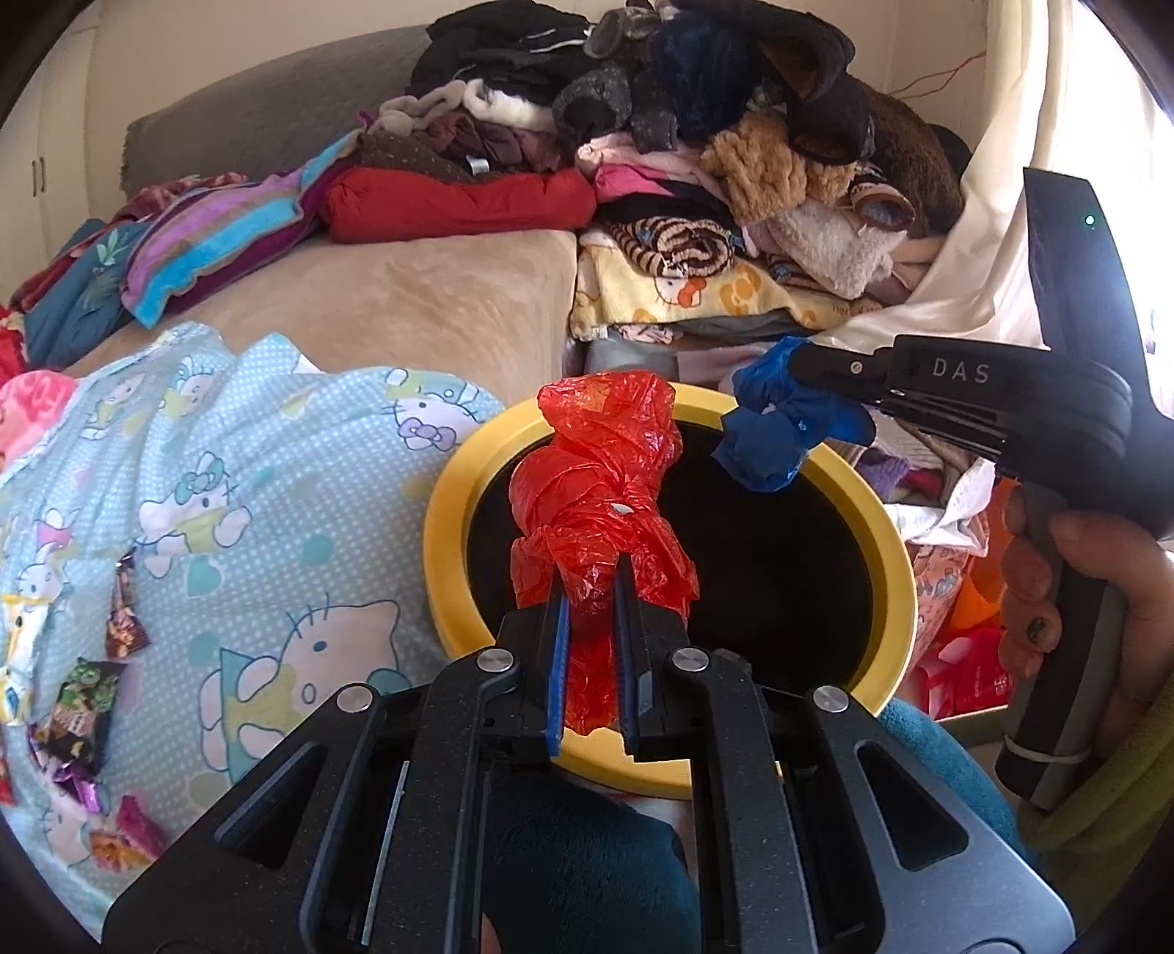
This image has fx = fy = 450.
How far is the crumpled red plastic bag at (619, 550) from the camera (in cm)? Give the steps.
True size ≈ 5.3 cm
Edge pixels: (509, 563), (680, 543)
Size in pixels = √((680 - 509)² + (563 - 543)²) = 172 px
Distance = focal length · true size / size in pixels = 450 · 5.3 / 172 = 13.9 cm
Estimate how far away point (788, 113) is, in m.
0.54
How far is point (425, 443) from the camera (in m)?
0.29
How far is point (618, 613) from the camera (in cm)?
9.4
